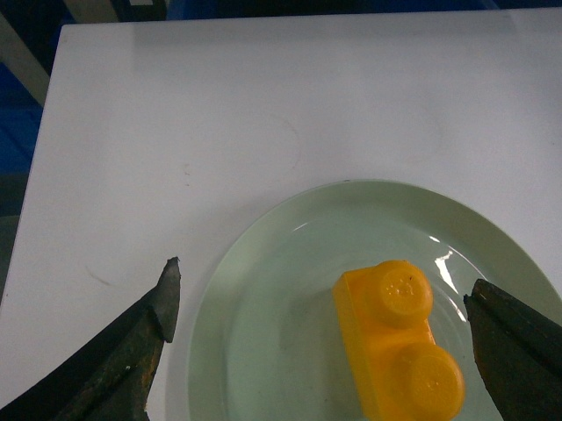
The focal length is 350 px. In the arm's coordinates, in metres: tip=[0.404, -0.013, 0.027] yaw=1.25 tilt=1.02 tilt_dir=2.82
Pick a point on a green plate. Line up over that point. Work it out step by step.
Green plate: pixel (268, 361)
Where the gripper would land: (307, 342)
Gap right in the image ≈ -0.018 m
Gap up in the image ≈ -0.008 m
Image right, in the arm's axes = (cos(yaw), sin(yaw)) = (cos(1.25), sin(1.25)) = (0.315, 0.949)
Image up, in the arm's axes = (-sin(yaw), cos(yaw)) = (-0.949, 0.315)
Move = gap right × image right + gap up × image up = -0.018 × (0.315, 0.949) + (-0.008) × (-0.949, 0.315) = (0.002, -0.020) m
New position = tip + move = (0.404, -0.013) + (0.002, -0.020) = (0.406, -0.033) m
Distance to move = √(0.002² + (-0.020)²) = 0.02010 m
Lined up before the move (within 0.02 m)? 0.02010 ≥ 0.02, so no
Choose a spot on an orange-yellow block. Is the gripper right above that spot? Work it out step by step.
Orange-yellow block: pixel (408, 379)
Where the gripper would land: (307, 342)
Gap right in the image ≈ 0.032 m
Gap up in the image ≈ -0.020 m
Image right, in the arm's axes = (cos(yaw), sin(yaw)) = (cos(1.25), sin(1.25)) = (0.315, 0.949)
Image up, in the arm's axes = (-sin(yaw), cos(yaw)) = (-0.949, 0.315)
Move = gap right × image right + gap up × image up = 0.032 × (0.315, 0.949) + (-0.020) × (-0.949, 0.315) = (0.029, 0.024) m
New position = tip + move = (0.404, -0.013) + (0.029, 0.024) = (0.433, 0.011) m
Distance to move = √(0.029² + 0.024²) = 0.038 m
Lined up (within 0.02 m)? 0.038 ≥ 0.02, so no
